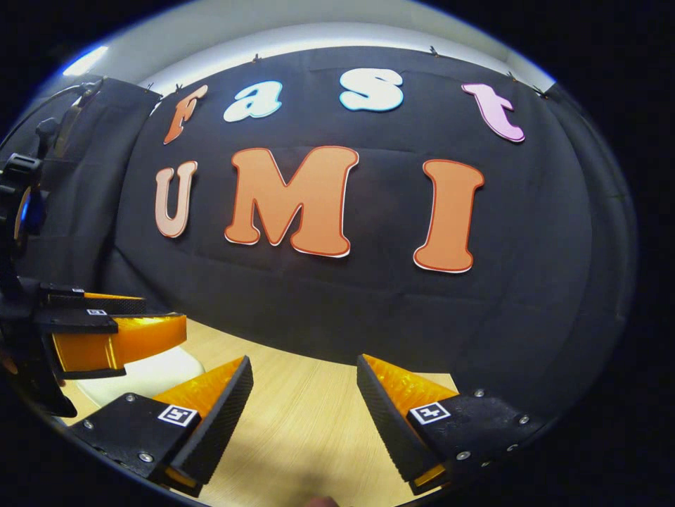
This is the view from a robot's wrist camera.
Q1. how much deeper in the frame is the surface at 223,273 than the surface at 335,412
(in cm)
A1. Taking the surface at 335,412 as the reference, the surface at 223,273 is farther away by 22.0cm.

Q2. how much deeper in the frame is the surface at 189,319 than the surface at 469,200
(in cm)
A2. Taking the surface at 469,200 as the reference, the surface at 189,319 is farther away by 22.9cm.

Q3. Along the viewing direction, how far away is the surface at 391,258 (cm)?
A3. From where the picture was taken, the surface at 391,258 is about 52.9cm away.

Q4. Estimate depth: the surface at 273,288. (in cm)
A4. Along the camera's viewing axis, the surface at 273,288 is 60.2cm out.

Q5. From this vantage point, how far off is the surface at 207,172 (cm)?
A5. The surface at 207,172 appears at a camera distance of 60.1cm.

